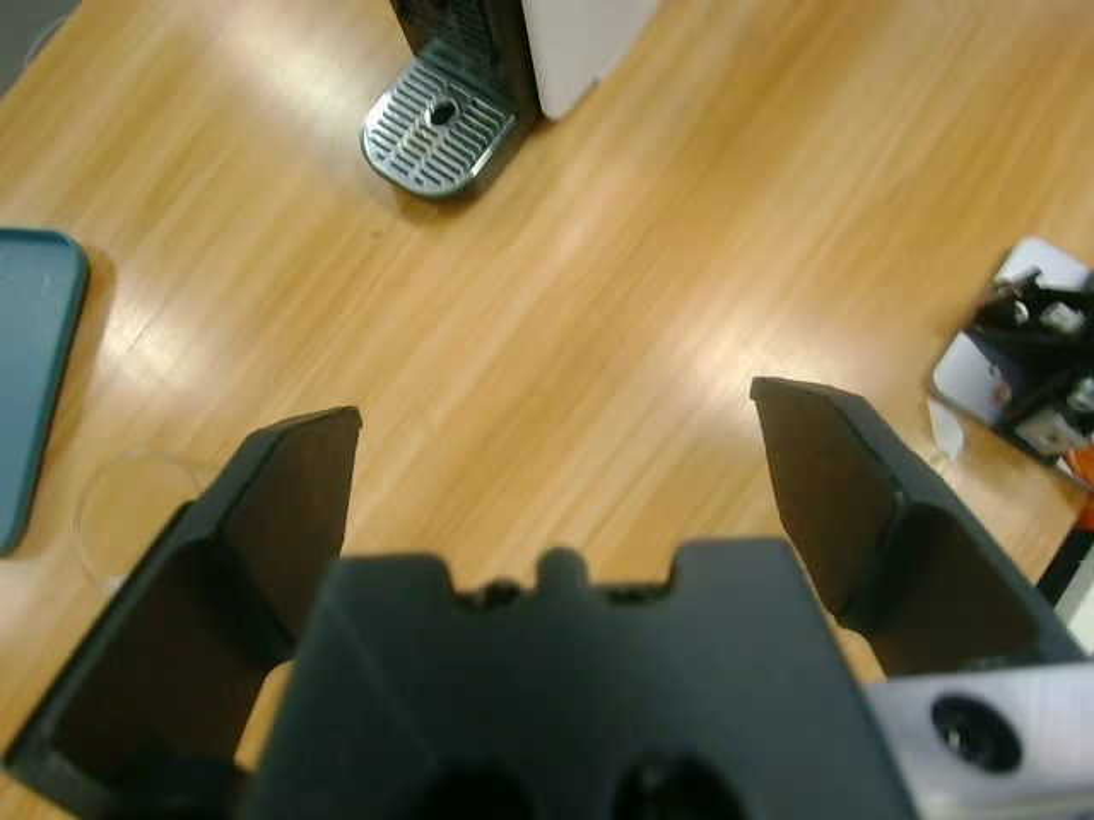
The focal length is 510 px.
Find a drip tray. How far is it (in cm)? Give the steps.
Pixel: (431, 137)
Edges: (401, 185), (464, 83)
Span in the image = √((464 - 401)² + (185 - 83)²) = 120 px
Real span ≈ 7.6 cm
Distance = focal length · real span / span in the image = 510 · 7.6 / 120 = 32.3 cm
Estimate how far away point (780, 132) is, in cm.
31.7
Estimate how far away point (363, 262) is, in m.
0.334
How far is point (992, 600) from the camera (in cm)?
6.3
